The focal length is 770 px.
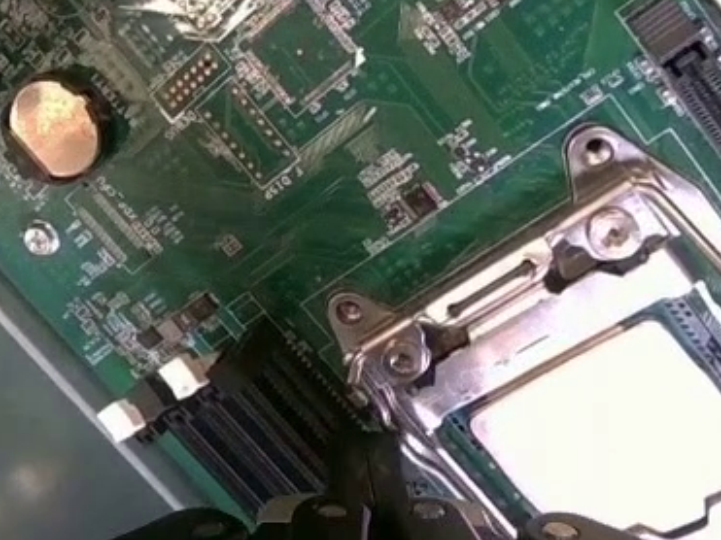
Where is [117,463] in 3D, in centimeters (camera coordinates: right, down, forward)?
(-5.6, 4.4, 17.3)

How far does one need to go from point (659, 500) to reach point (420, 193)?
7.5cm

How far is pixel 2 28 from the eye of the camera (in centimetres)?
14.4

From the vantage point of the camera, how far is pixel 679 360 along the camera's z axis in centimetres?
14.0

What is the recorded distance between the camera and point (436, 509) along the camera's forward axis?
113mm

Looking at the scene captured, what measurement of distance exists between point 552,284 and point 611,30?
44 millimetres

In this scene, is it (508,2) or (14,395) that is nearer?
(508,2)

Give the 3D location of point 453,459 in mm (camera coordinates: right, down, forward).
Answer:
(19, 39, 163)

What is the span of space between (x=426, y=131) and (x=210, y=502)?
10.5 centimetres

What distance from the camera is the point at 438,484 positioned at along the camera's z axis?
16.5cm

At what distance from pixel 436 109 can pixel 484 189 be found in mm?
17

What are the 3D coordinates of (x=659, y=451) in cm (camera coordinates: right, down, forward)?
(5.5, 3.4, 14.8)

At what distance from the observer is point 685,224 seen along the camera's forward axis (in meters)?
0.128

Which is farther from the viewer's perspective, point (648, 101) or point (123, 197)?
point (123, 197)

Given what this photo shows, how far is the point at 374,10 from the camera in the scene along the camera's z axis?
0.130m

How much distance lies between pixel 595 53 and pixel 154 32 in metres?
0.078

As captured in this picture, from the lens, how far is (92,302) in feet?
0.551

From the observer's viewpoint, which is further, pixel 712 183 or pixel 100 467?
pixel 100 467

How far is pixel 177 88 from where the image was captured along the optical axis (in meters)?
0.143

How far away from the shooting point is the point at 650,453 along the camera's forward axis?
5.84 inches

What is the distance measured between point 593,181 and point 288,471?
90mm
